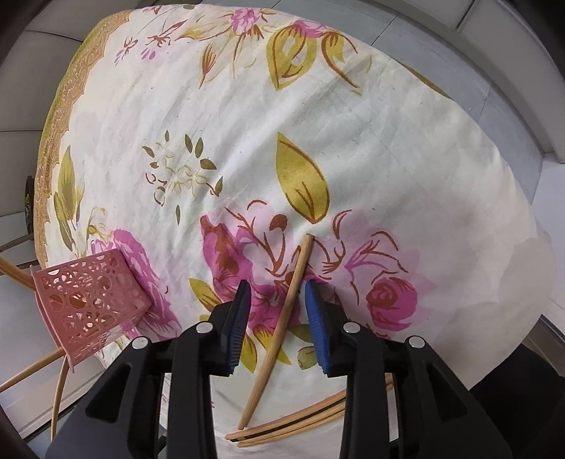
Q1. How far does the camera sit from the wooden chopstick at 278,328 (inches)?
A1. Close to 5.3in.

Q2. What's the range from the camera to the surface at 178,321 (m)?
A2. I'd say 0.163m.

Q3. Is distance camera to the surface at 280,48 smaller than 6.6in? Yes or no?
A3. yes

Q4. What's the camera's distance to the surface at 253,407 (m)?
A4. It's 0.162m away.

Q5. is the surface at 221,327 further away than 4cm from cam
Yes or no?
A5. yes

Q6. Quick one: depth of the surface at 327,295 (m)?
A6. Close to 0.122m.

